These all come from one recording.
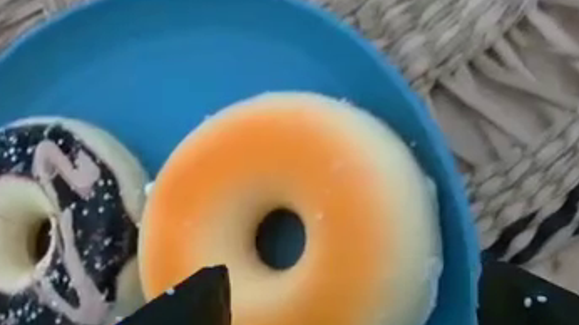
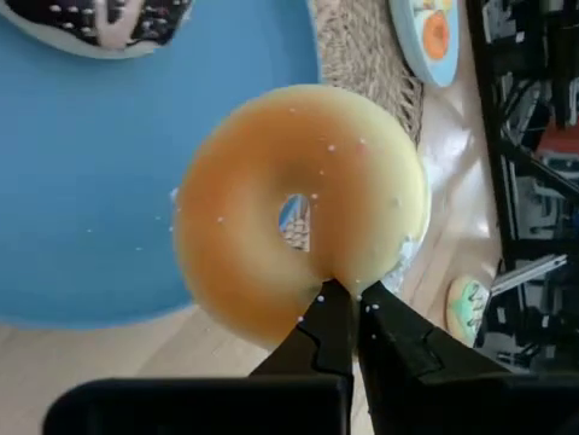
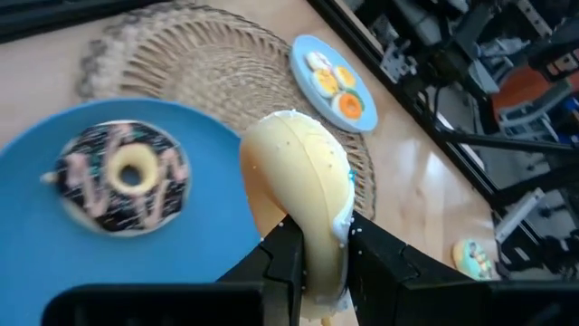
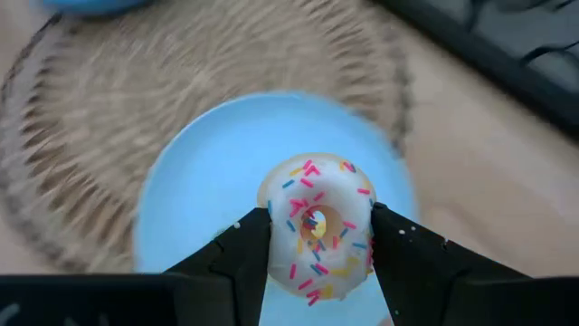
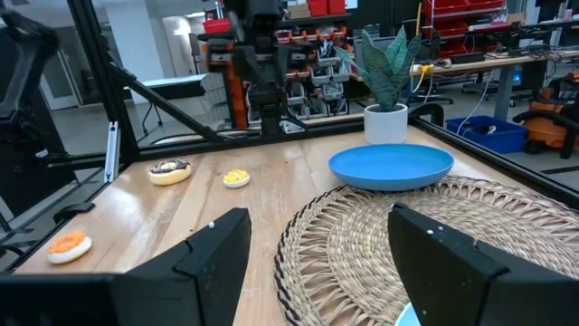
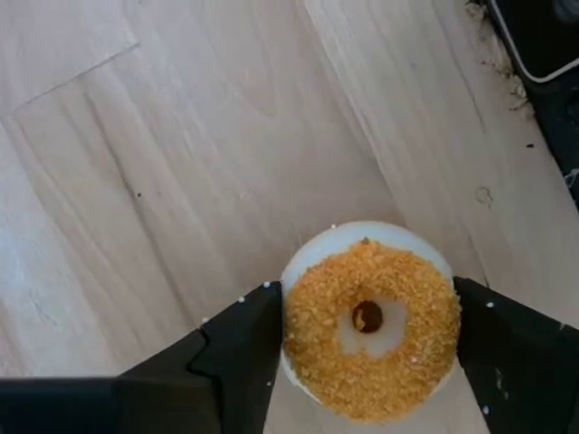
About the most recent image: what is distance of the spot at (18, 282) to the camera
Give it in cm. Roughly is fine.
12
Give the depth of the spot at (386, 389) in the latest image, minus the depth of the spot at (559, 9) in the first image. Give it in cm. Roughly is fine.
-9
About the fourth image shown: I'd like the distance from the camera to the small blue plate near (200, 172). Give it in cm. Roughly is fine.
22
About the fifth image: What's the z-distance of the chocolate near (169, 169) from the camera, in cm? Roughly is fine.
58
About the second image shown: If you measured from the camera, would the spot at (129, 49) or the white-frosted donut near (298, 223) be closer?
spot at (129, 49)
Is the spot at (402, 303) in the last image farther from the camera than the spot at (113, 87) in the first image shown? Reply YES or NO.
NO
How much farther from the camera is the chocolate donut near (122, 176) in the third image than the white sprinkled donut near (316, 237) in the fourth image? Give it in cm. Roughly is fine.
10
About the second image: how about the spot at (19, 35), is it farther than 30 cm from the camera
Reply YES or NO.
NO
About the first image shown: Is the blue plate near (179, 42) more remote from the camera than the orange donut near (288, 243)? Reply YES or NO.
YES
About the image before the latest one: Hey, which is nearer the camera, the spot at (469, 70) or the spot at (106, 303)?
spot at (106, 303)
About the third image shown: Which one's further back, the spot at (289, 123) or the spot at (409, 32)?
spot at (409, 32)
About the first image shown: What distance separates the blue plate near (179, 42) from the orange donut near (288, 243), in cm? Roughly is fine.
8
